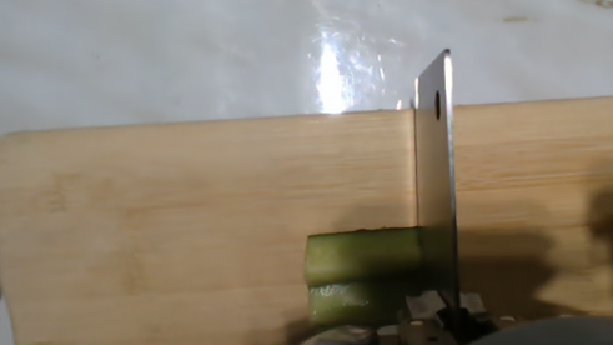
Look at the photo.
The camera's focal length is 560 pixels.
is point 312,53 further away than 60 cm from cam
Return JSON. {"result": false}
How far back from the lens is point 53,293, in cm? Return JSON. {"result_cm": 26.9}
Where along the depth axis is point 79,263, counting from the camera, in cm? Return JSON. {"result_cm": 26.8}
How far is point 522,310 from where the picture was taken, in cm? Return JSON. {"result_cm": 25.4}
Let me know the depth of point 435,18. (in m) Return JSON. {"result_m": 0.273}
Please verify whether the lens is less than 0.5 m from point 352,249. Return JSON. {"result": true}
